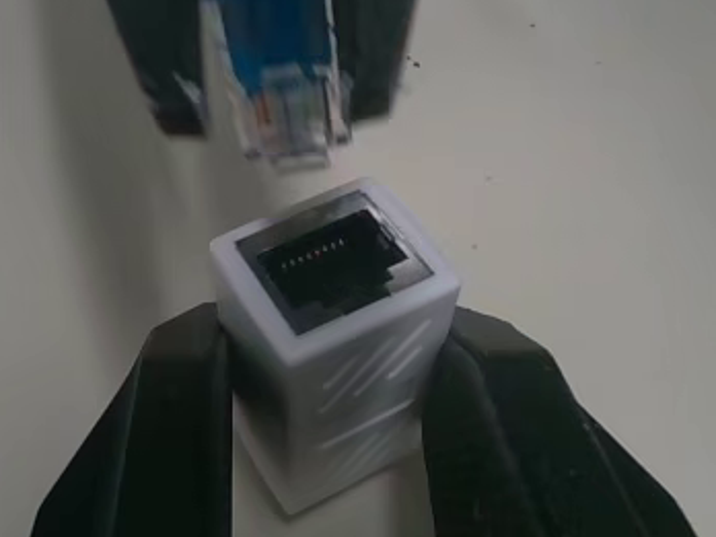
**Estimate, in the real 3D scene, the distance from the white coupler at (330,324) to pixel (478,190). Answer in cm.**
They're about 4.9 centimeters apart.

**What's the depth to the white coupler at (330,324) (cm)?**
It's roughly 7.8 centimeters from the lens.

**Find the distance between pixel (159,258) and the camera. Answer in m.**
It's about 0.112 meters away.

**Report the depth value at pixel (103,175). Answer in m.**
Maybe 0.118 meters.

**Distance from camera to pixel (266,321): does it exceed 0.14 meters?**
nope

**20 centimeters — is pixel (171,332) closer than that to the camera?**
yep

